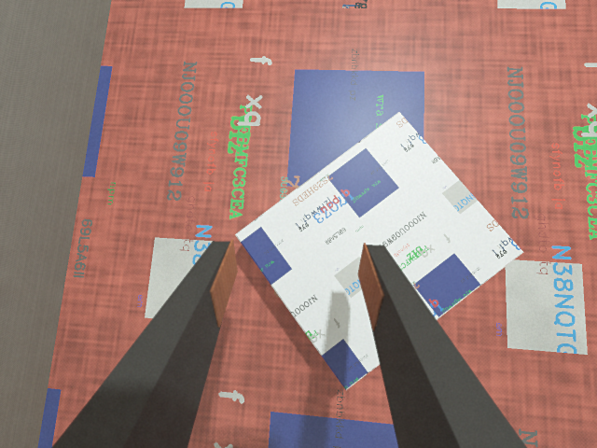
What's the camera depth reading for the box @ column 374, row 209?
136mm
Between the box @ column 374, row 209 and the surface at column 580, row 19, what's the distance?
191mm
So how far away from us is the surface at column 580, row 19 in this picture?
166mm
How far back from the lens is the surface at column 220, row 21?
181mm
